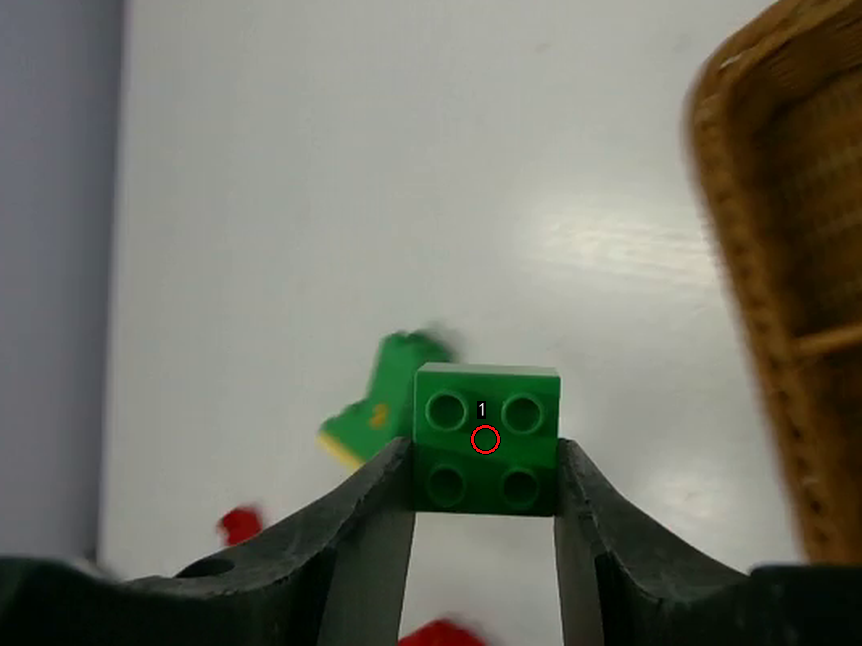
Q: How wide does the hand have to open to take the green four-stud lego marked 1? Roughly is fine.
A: around 31 mm
